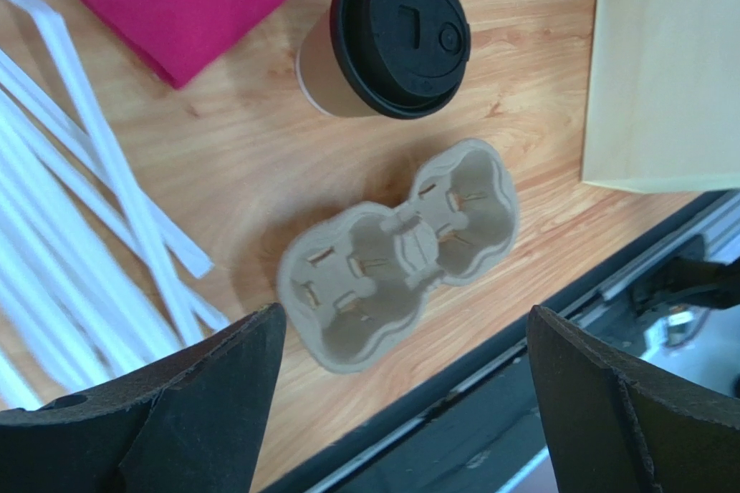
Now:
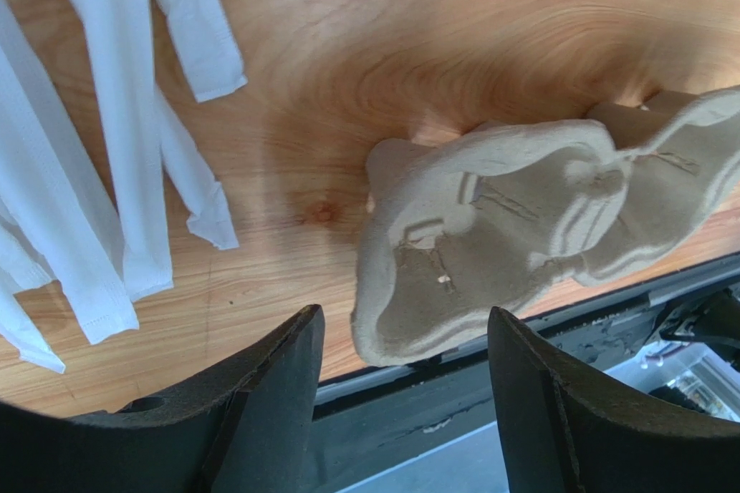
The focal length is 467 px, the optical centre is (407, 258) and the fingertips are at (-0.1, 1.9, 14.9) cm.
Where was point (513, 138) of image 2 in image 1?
[320, 226]
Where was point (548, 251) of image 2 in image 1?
[407, 273]
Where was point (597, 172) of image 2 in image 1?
[402, 222]
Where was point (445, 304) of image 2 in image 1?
[368, 328]
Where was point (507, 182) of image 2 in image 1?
[367, 252]
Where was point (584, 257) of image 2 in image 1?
[444, 270]
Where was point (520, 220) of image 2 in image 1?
[384, 266]
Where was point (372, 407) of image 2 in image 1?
[406, 452]
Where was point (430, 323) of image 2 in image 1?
[363, 341]
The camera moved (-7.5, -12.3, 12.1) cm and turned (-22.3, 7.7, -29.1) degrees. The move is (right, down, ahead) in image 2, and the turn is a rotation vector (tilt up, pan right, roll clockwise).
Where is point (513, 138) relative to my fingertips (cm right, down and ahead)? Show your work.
Same point in image 1: (320, 226)
Lens distortion: small
Corrected for the turn = (320, 226) rotated by (22.3, -7.7, 29.1) degrees = (321, -33)
Shift in x = 321 - 513 = -192 px
Pixels from centre = 321 - 407 = -86 px
Depth = (focal length * move right - pixels from centre * move ahead) / shift = (467 * (-7.5) - (-86) * 12.1) / (-192) = (-3502.5 - (-1040.6)) / (-192) = -2461.9 / (-192) = 12.8 cm
Right of the camera = (x - centre x) * depth / focal length = (513 - 407) * 12.8 / 467 = 2.9 cm
Down from the camera = (y - centre y) * depth / focal length = (138 - 258) * 12.8 / 467 = -3.3 cm
Offset = (right, down, depth) - fingertips = (2.9, -3.3, 12.8) - (-0.1, 1.9, 14.9) = (3.0, -5.2, -2.1) cm
Between the fingers? no
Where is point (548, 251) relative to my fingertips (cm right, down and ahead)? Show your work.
Same point in image 1: (407, 273)
Lens distortion: small
Corrected for the turn = (407, 273) rotated by (22.3, -7.7, 29.1) degrees = (384, 72)
Shift in y = 72 - 251 = -179 px
Pixels from centre = 72 - 258 = -186 px
Depth = (focal length * move down - pixels from centre * move ahead) / shift = (467 * (-12.3) - (-186) * 12.1) / (-179) = (-5744.1 - (-2250.6)) / (-179) = -3493.5 / (-179) = 19.5 cm
Right of the camera = (x - centre x) * depth / focal length = (548 - 407) * 19.5 / 467 = 5.9 cm
Down from the camera = (y - centre y) * depth / focal length = (251 - 258) * 19.5 / 467 = -0.3 cm
Offset = (right, down, depth) - fingertips = (5.9, -0.3, 19.5) - (-0.1, 1.9, 14.9) = (6.0, -2.2, 4.6) cm
Between the fingers? no
